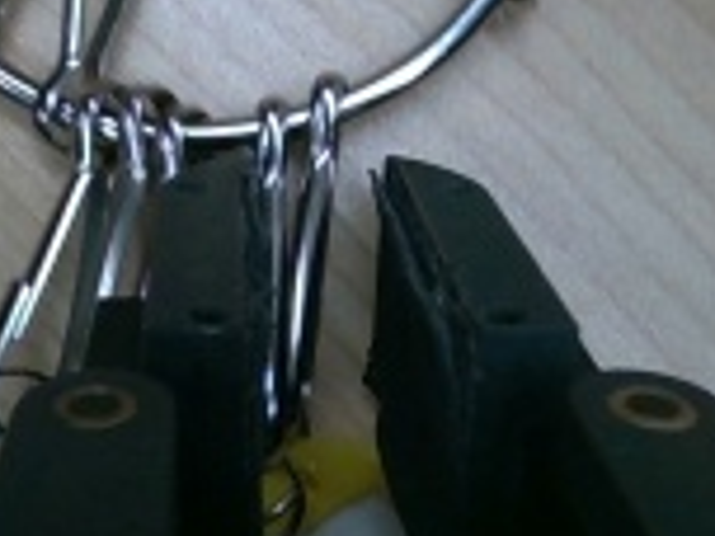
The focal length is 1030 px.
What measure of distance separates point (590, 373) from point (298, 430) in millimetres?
34

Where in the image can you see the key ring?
(411,72)

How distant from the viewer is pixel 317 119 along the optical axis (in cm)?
11.4

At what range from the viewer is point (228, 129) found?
4.46 inches

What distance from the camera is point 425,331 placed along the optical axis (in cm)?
8.2

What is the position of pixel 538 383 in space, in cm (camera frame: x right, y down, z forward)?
(1.3, 0.8, 7.6)

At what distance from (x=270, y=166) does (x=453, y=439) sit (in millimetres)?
47

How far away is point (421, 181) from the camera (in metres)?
0.096

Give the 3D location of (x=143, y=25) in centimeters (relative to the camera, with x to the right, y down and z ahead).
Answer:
(-2.5, -2.8, 11.3)

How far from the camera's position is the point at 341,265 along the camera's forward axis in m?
0.110

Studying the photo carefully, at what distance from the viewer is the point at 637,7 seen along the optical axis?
0.395 feet

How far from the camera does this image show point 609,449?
6.9 cm

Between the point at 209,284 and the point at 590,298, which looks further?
the point at 590,298

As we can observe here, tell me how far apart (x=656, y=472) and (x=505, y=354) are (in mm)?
13

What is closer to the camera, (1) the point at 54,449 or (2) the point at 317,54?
(1) the point at 54,449

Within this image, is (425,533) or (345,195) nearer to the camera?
(425,533)

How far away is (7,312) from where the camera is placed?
0.110m

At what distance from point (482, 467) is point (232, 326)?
0.069 ft
